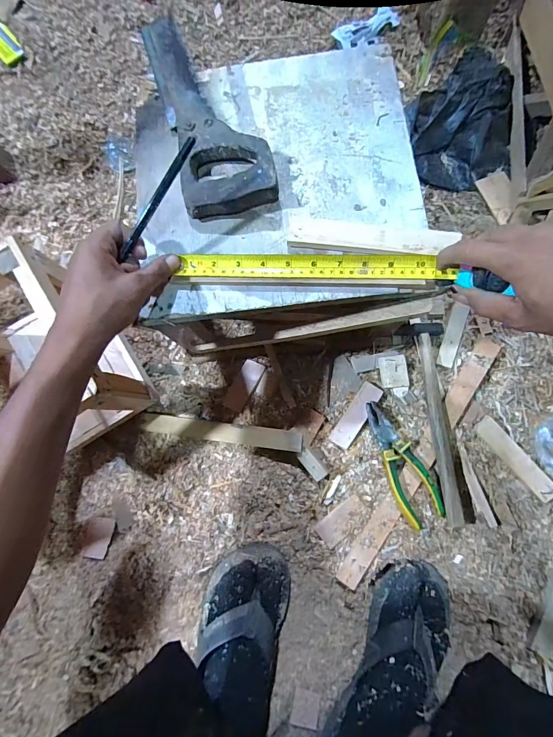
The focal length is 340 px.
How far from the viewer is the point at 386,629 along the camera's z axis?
43.9 cm

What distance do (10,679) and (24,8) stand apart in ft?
3.83

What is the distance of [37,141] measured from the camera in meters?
0.60

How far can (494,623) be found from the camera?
453mm

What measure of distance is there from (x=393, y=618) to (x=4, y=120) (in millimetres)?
1006

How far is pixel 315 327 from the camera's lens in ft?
1.36

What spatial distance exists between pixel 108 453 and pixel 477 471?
0.54 meters

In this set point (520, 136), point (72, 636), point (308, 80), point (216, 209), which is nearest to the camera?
point (216, 209)

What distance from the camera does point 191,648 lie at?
477mm

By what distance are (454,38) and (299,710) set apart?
1009mm

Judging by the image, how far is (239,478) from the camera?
496mm

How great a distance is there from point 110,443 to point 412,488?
1.486 ft

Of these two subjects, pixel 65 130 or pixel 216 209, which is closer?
pixel 216 209

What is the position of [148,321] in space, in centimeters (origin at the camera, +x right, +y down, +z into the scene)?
(-13.5, -4.9, 36.0)

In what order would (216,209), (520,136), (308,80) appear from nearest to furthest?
(216,209)
(308,80)
(520,136)

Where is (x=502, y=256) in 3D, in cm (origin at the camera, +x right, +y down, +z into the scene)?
(17.0, -8.5, 26.0)

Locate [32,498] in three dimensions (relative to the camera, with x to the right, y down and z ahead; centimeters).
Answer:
(-18.3, 9.8, 25.8)

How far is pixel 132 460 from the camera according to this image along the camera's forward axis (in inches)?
20.46

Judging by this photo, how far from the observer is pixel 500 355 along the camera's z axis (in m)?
0.52

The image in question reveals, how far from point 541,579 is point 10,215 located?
975mm

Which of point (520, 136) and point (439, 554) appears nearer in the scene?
point (439, 554)

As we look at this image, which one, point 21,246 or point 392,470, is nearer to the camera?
point 21,246

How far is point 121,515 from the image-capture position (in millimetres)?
505
